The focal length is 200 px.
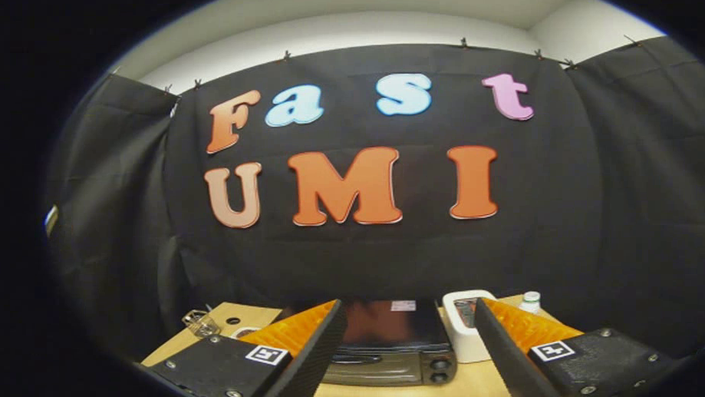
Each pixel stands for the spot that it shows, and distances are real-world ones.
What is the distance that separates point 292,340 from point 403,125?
64.4 cm

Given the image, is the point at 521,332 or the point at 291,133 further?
the point at 291,133

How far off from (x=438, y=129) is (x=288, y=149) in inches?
20.44

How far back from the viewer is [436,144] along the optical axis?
58.0 centimetres

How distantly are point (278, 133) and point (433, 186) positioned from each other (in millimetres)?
584

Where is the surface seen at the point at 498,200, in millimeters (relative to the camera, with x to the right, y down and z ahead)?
(483, -24, 522)

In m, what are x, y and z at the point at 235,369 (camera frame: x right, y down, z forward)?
(-0.051, 0.063, 0.043)

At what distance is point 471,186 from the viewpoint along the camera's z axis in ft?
1.81

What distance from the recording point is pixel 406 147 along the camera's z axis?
604 mm

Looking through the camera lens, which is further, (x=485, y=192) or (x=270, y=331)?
(x=485, y=192)

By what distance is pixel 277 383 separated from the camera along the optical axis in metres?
0.04

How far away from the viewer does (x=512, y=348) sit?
0.05 metres

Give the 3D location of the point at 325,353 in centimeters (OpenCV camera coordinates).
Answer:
(-1.8, 8.5, 8.4)

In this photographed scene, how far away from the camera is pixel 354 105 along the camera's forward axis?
24.86 inches

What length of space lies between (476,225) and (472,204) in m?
0.07

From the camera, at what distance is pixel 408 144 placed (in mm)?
602

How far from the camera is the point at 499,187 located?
20.50 inches

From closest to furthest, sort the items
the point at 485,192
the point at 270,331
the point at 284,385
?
1. the point at 284,385
2. the point at 270,331
3. the point at 485,192

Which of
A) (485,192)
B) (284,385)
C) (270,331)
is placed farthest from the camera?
(485,192)

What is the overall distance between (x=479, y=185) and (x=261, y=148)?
80.2 centimetres

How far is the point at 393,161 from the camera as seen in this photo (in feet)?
2.02
